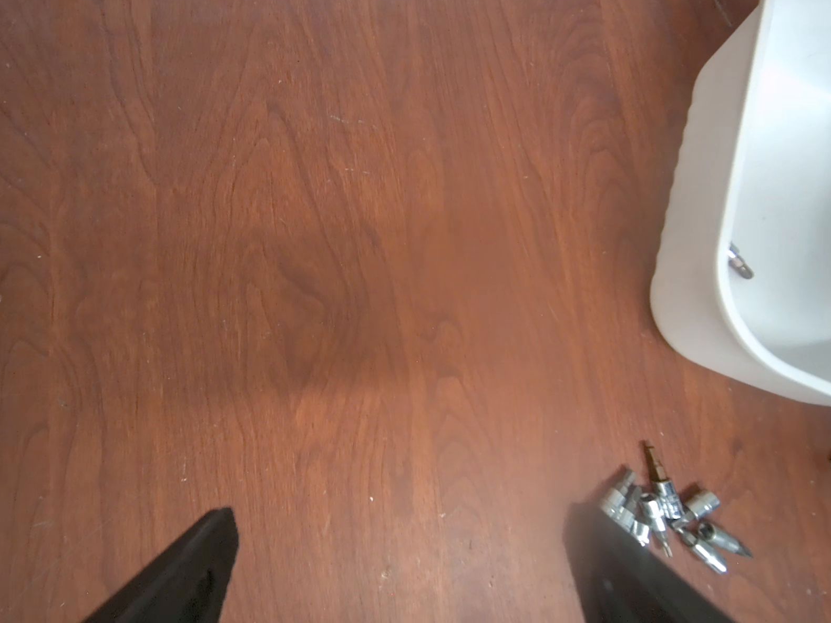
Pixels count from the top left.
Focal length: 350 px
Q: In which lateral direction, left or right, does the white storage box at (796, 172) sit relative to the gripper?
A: Looks like right.
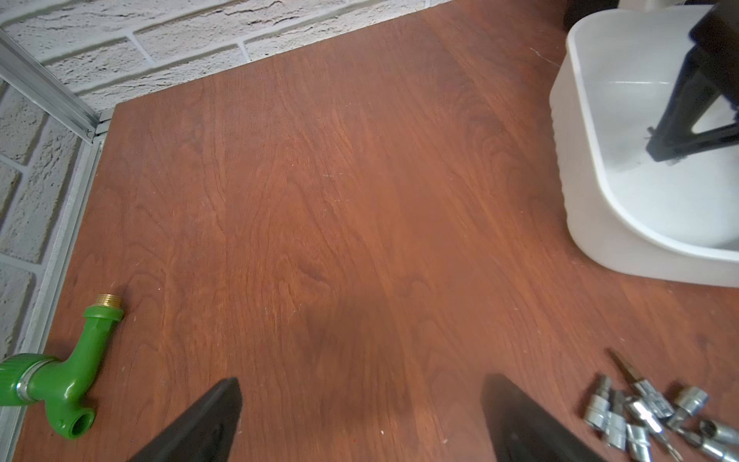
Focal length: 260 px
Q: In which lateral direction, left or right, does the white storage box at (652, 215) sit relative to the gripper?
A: Looks like right.
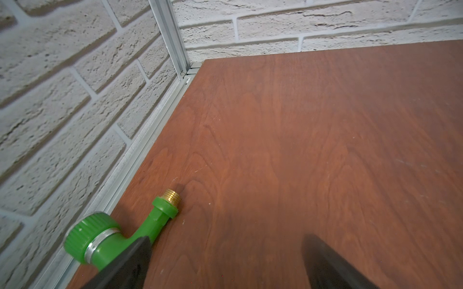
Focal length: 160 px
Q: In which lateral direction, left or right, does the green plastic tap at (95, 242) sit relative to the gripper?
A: Looks like left.
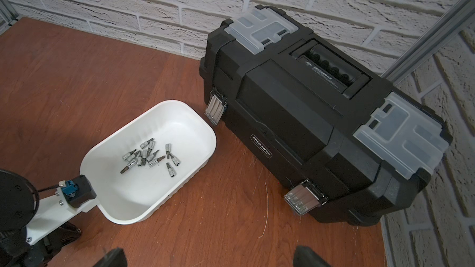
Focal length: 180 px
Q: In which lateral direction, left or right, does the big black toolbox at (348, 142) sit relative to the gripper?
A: Looks like right.
